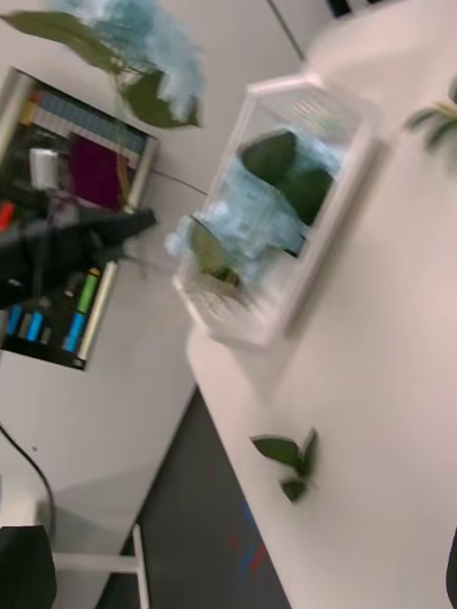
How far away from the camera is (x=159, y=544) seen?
262.9cm

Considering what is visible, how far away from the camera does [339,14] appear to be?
959mm

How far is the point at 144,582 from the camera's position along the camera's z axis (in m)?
2.611

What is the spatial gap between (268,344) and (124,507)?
262.1cm

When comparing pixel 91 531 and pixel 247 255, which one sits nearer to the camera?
pixel 247 255

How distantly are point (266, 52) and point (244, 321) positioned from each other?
1864 millimetres

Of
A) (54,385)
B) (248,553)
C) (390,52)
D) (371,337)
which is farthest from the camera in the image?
(54,385)

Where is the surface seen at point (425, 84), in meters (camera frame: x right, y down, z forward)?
(0.240, -0.269, 0.547)

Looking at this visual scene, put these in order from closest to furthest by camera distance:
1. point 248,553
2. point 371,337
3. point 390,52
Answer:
point 371,337
point 390,52
point 248,553

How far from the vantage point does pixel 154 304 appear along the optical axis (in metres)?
2.419

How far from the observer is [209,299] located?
0.757 metres

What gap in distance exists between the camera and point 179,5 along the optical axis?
1.943 meters

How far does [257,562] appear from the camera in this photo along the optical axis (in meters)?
1.770

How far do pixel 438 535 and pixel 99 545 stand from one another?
3037mm

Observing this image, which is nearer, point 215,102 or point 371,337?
point 371,337

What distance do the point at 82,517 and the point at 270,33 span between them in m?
2.878

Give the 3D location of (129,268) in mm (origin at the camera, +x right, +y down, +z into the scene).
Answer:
(-501, -179, 2300)

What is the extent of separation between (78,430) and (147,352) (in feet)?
1.951

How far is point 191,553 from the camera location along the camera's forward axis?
226.3 cm

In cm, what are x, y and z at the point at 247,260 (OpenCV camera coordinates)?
(3.2, -7.2, 75.6)

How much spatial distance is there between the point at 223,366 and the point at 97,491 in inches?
90.22

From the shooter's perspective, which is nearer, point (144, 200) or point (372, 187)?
point (372, 187)

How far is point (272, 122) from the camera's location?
0.782m
